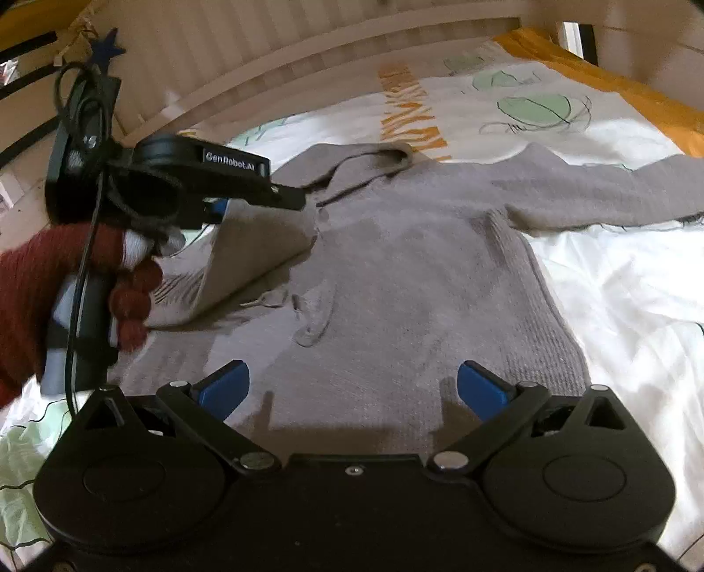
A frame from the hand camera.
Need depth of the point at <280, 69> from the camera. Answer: ~39.9 inches
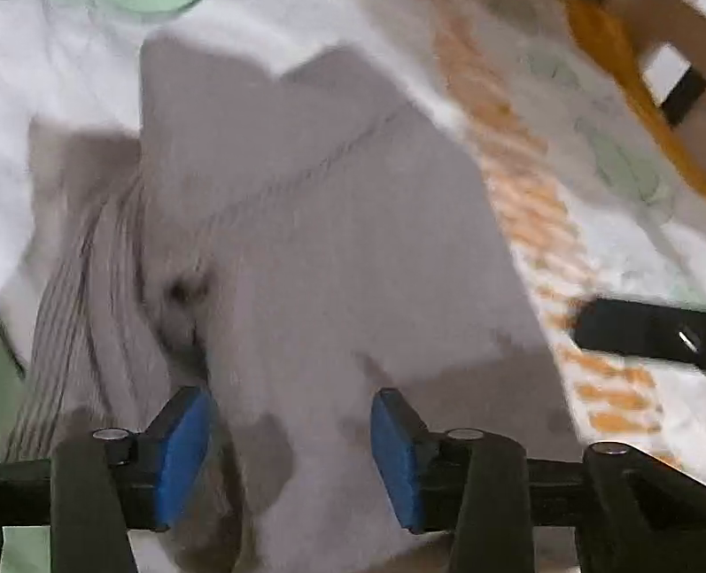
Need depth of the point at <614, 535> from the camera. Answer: ~2.9 inches
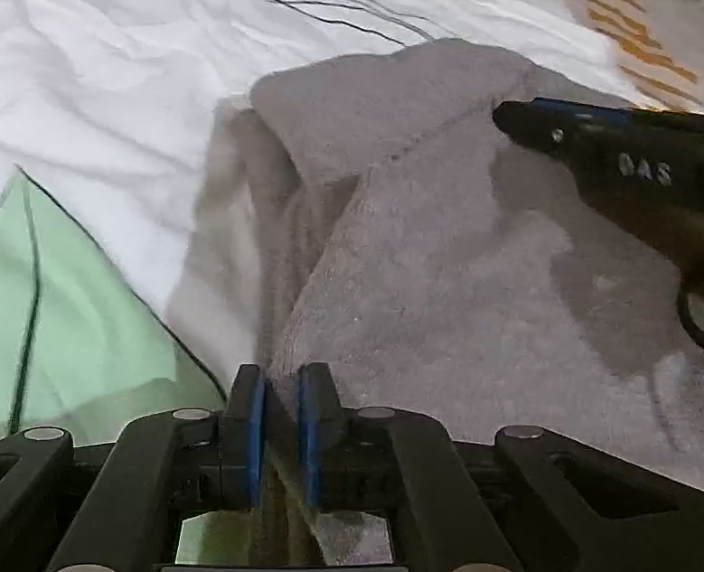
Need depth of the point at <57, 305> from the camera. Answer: ~7.1 inches
